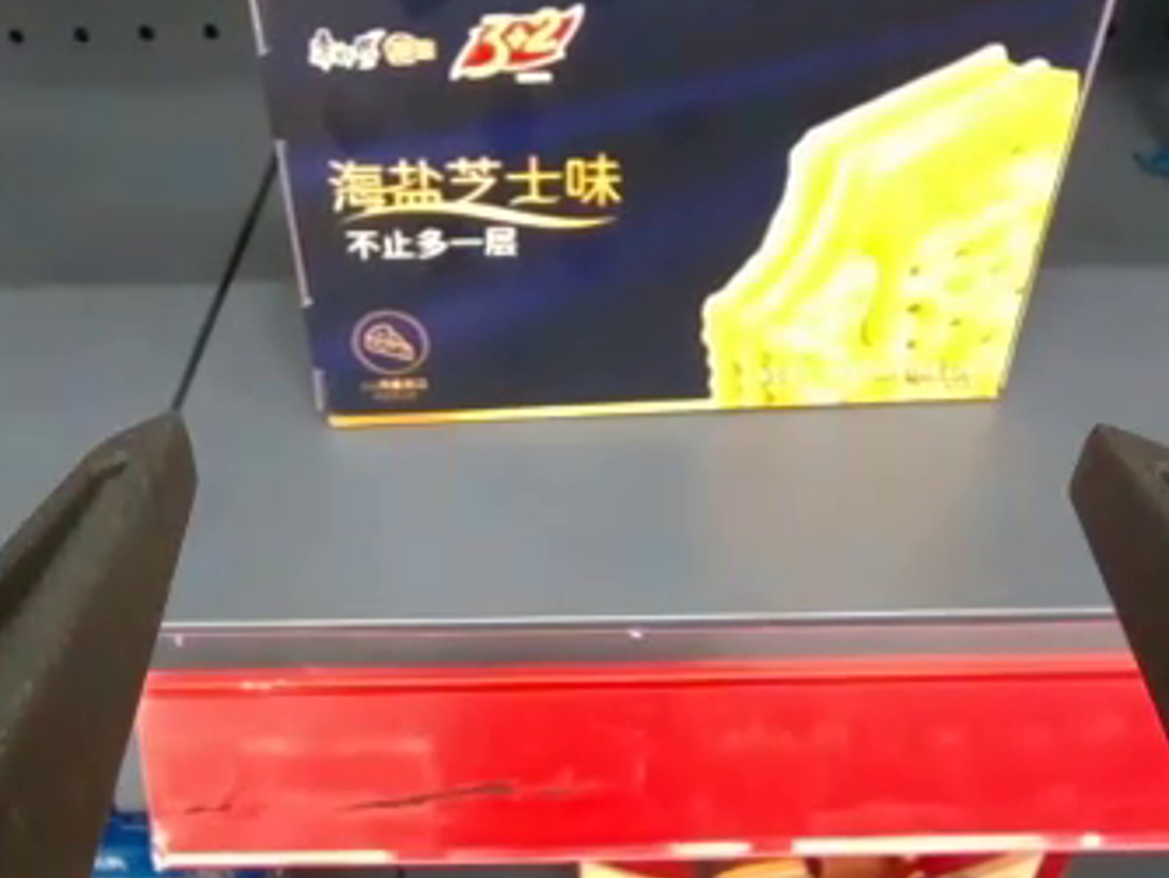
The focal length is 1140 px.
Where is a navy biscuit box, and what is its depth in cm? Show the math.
Location: (670, 162)
Edges: (282, 170), (1072, 139)
Apparent span = √((1072 − 282)² + (170 − 139)²) = 791 px
True span ≈ 16.7 cm
Distance from the camera = focal length × true span / apparent span = 1140 × 16.7 / 791 = 24.1 cm
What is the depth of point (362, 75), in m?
0.229
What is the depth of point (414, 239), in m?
0.253
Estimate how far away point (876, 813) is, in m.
0.229
